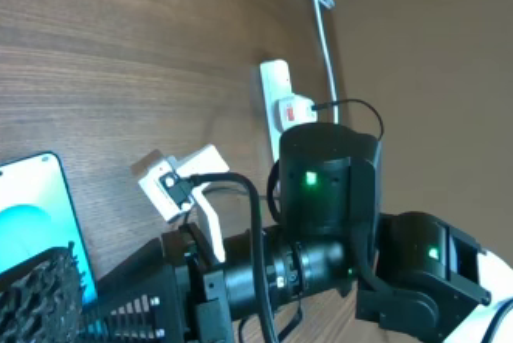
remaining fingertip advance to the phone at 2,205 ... 17.2cm
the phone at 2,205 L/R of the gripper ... Left
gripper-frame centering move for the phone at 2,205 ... Left by 19.5cm and down by 11.8cm
